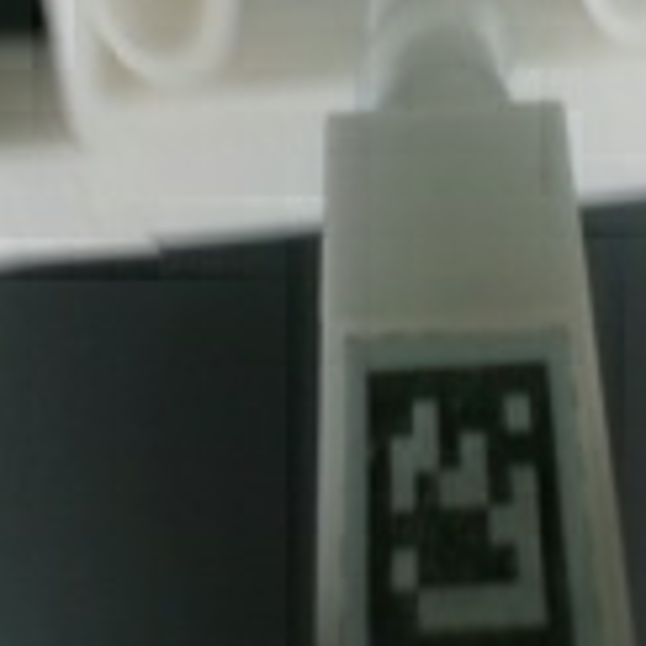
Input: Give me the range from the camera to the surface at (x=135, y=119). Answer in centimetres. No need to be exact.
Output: 22 centimetres
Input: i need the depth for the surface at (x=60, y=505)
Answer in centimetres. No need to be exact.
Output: 32 centimetres
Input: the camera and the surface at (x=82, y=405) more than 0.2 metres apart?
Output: Yes
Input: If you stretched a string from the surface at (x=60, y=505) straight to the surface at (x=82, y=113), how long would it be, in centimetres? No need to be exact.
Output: 13 centimetres
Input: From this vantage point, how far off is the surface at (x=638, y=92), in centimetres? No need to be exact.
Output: 21 centimetres
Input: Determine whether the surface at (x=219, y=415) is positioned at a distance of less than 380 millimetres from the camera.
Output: Yes
